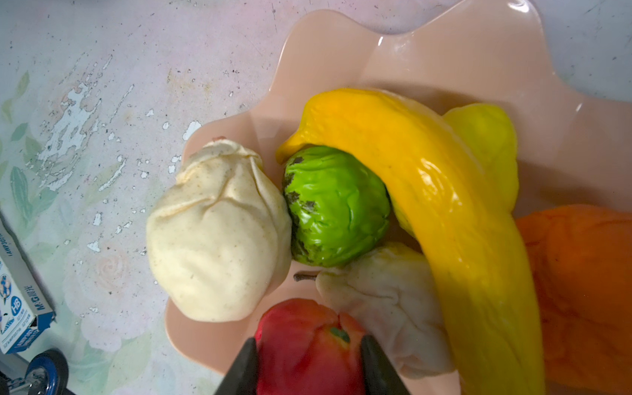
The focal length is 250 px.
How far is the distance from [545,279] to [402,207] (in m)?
0.060

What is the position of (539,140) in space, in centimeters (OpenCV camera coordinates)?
(12.0, -2.9, 14.2)

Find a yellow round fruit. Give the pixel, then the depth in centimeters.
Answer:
[486,145], 11.3 centimeters

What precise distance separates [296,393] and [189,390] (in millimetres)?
186

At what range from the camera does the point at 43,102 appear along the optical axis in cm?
27.0

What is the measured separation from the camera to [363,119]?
0.335 feet

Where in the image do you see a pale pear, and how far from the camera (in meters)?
[389,296], 0.121 meters

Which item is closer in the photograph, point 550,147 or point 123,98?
point 550,147

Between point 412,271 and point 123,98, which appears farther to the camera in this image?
point 123,98

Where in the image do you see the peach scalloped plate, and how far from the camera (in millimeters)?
(447, 48), 145 millimeters

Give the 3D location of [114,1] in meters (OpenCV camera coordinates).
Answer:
(-0.216, -0.196, 0.267)

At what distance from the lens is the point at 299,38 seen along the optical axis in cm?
14.7

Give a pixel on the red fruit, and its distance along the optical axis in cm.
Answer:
(307, 379), 7.3 cm

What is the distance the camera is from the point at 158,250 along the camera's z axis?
101mm

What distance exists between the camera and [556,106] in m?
0.134

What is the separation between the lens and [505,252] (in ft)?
0.277

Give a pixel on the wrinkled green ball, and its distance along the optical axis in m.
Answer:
(333, 207), 0.120 m

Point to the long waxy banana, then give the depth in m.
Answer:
(447,211), 0.087 m

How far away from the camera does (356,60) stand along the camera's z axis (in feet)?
0.513

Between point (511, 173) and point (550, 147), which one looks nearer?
point (511, 173)

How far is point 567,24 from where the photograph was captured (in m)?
0.185

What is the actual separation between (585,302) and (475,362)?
4.2 cm

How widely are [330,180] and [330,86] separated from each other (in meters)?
0.071
